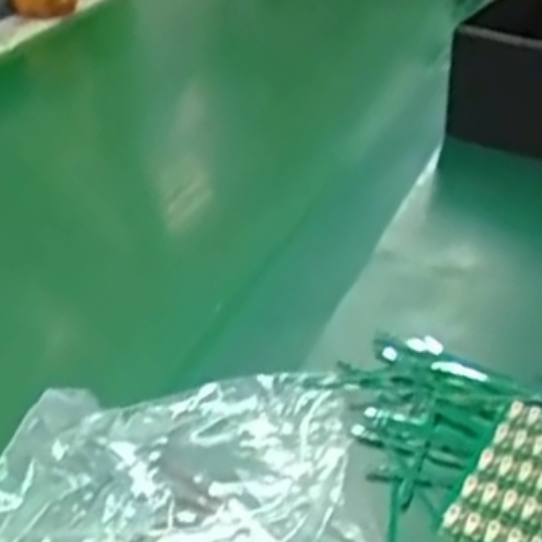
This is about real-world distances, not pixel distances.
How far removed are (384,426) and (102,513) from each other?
13.8 cm

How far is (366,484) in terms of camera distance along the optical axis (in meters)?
0.475

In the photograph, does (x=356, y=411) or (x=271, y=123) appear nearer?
(x=356, y=411)

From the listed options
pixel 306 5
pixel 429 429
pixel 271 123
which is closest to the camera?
pixel 429 429

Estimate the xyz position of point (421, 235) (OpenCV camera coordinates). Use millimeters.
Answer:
(98, -23, 686)

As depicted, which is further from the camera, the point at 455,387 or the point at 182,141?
the point at 182,141

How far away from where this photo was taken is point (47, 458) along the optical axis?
48.4 cm

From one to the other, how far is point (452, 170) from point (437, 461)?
1.044 ft

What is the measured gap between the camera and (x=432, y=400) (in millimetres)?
524

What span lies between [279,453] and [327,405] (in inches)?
1.50

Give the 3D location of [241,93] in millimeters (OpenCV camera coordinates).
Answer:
(-47, -290, 1720)

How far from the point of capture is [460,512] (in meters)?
0.364

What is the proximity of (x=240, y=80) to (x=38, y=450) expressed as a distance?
1281mm

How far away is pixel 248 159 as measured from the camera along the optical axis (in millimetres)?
1792

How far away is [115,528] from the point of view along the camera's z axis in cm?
45.2

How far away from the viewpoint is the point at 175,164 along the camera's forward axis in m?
1.853

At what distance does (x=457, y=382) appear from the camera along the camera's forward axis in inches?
21.01

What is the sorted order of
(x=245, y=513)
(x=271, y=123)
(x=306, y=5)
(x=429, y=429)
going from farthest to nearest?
(x=271, y=123) → (x=306, y=5) → (x=429, y=429) → (x=245, y=513)

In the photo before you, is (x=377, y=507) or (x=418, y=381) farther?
(x=418, y=381)

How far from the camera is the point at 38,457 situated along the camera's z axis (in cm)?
48.6

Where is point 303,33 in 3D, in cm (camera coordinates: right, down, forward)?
(4.9, -35.9, 158.5)

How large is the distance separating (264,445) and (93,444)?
0.078 metres
